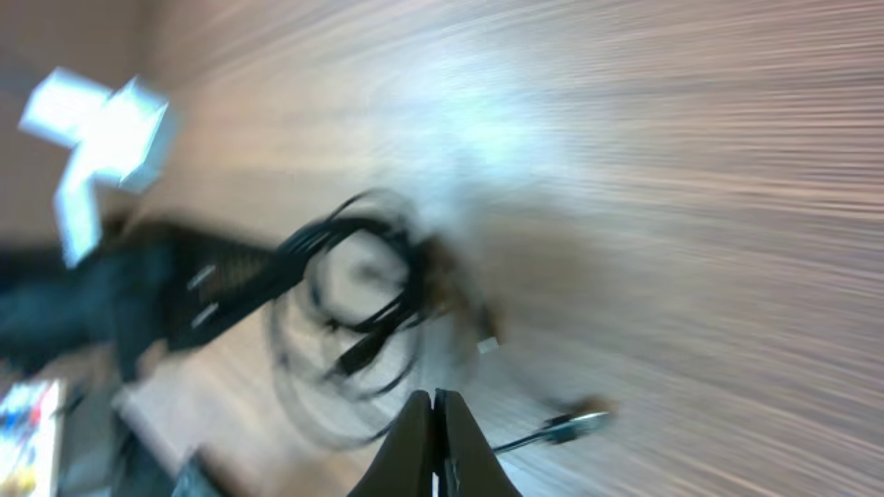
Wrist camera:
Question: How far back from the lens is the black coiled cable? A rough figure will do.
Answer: 36 cm

